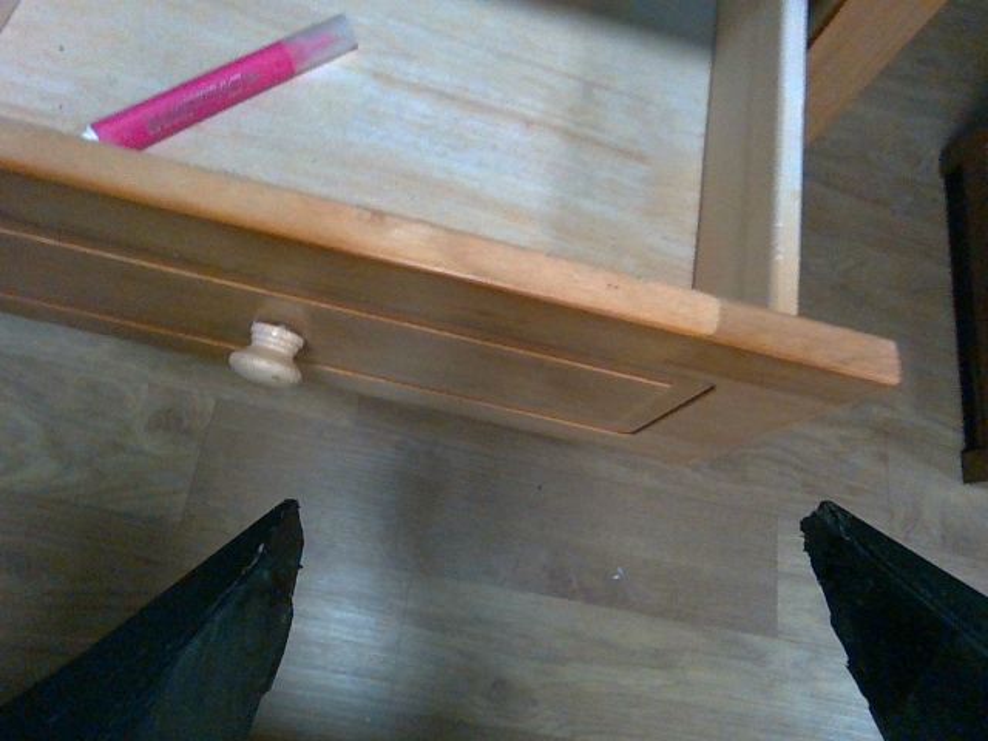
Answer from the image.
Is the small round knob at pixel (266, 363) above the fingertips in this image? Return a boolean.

True

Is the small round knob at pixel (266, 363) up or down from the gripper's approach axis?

down

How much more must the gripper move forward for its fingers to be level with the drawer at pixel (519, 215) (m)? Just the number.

0.213

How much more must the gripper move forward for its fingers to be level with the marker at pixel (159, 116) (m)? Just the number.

0.208

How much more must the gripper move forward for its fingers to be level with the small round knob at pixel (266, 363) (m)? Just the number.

0.107

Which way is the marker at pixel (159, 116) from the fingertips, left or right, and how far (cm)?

left: 15.3

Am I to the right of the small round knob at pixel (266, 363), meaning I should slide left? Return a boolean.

True

